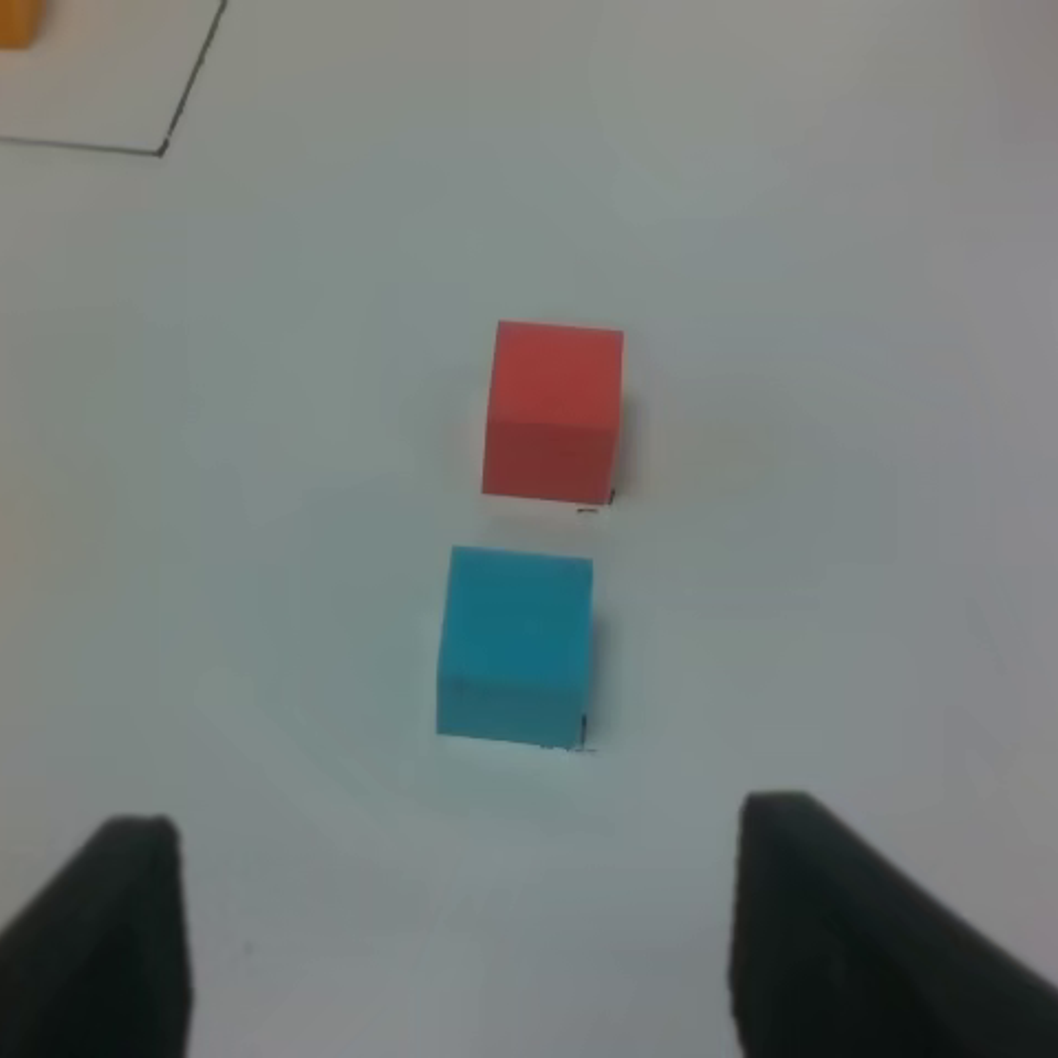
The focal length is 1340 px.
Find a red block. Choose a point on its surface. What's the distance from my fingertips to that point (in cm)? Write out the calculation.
Where the fingertips would meet: at (431, 865), depth ≈ 12.0 cm
Red block: at (554, 402), depth ≈ 41.3 cm
Forward = object depth - fingertip depth = 41.3 - 12.0 = 29.3 cm
Right of the fingertips ≈ 4.4 cm
Down from the fingertips ≈ -7.0 cm
Total distance = √(forward² + right² + down²) = √(29.3² + 4.4² + (-7.0)²) = 30.4 cm
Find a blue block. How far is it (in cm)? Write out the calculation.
Position in the image: (519, 618)
Edges: (508, 740), (526, 553)
Apparent span = √((526 - 508)² + (740 - 553)²) = 188 px
Real span ≈ 5.5 cm
Depth = focal length × real span / apparent span = 1340 × 5.5 / 188 = 39.2 cm
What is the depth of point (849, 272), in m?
0.503
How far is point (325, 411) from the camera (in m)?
0.464
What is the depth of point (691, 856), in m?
0.375
